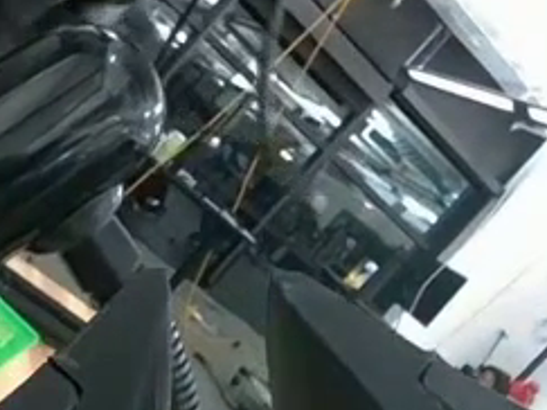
**Out of pixel 428,323 and pixel 345,341, which is closer in? Answer in a sentence.**
Pixel 345,341 is in front.

**Distance between pixel 345,341 and pixel 545,284 please
Answer in a sentence.**
I'd say 5.28 metres.

**What is the depth value of pixel 232,332? Tell me briefly.**
Close to 5.09 metres.

